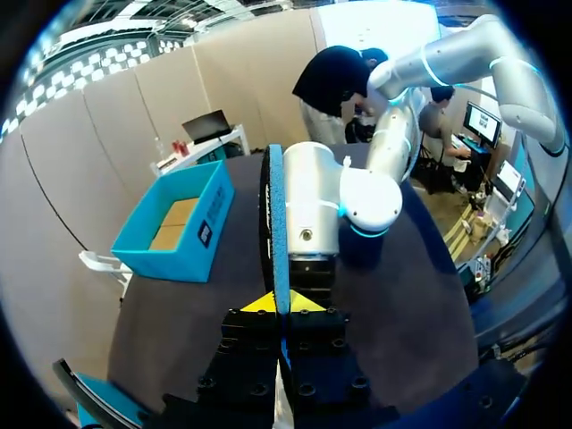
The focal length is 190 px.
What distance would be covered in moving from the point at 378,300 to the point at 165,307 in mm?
517

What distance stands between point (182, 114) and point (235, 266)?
2395 mm

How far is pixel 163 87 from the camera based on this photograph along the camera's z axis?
4.974 ft

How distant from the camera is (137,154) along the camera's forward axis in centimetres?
156.2

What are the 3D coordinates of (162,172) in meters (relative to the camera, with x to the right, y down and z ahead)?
(-0.896, -0.336, 1.150)

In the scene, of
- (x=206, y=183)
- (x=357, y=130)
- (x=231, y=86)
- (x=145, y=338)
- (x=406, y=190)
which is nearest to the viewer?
(x=145, y=338)

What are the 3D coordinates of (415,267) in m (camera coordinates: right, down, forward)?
(0.312, 0.117, 0.362)

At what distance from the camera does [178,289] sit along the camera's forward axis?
0.43m

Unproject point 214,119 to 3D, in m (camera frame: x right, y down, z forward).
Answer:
(-0.541, -0.775, 1.258)

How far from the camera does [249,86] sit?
1.82m

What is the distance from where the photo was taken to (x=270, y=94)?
1871 mm

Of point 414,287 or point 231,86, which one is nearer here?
point 414,287

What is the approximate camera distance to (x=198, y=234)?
424 mm

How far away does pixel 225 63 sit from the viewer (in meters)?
1.62

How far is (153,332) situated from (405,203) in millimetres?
816

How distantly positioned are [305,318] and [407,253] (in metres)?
0.43

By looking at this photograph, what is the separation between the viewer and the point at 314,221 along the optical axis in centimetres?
26.7

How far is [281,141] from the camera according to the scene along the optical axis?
2.36m

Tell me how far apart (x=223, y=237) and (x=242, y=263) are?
0.12 meters

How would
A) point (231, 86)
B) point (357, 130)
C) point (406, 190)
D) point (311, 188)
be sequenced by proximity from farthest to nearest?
1. point (231, 86)
2. point (357, 130)
3. point (406, 190)
4. point (311, 188)

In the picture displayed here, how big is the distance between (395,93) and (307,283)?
0.51 metres

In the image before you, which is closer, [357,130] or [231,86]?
[357,130]
